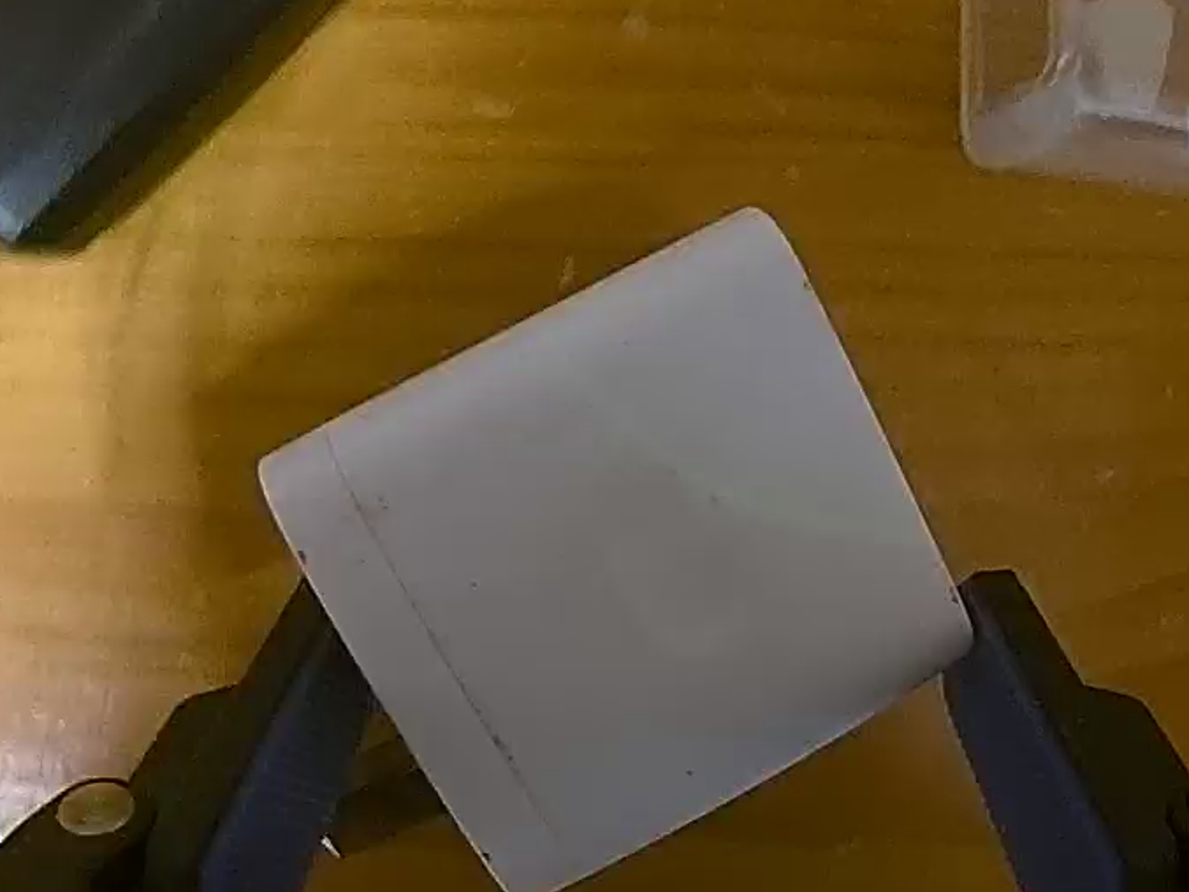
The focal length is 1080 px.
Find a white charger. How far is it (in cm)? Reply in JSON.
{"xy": [625, 562], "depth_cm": 9.7}
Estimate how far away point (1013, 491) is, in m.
0.139
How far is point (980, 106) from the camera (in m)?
0.132
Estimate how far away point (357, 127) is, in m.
0.123
